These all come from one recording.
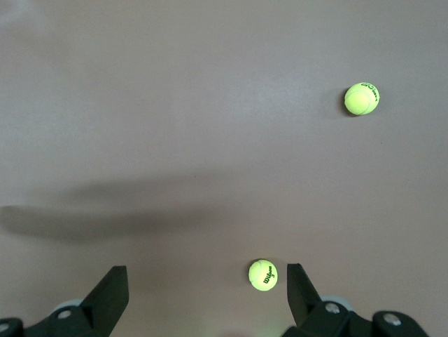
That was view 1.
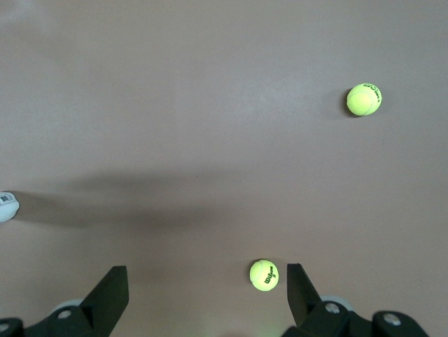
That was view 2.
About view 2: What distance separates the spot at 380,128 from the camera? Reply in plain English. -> The depth of the spot at 380,128 is 618 millimeters.
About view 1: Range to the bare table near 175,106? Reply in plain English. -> The picture puts the bare table near 175,106 at a depth of 626 millimeters.
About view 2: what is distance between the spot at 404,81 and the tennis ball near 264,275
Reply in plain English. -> The estimated distance from the tennis ball near 264,275 to the spot at 404,81 is 540 millimeters.
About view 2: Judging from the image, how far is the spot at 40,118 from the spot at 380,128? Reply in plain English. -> The straight-line distance between the spot at 40,118 and the spot at 380,128 is 799 millimeters.
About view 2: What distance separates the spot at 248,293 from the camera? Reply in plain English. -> The distance from the camera to the spot at 248,293 comes out to 693 millimeters.
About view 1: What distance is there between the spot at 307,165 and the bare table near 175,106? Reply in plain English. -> The 3D distance between the spot at 307,165 and the bare table near 175,106 comes to 338 millimeters.
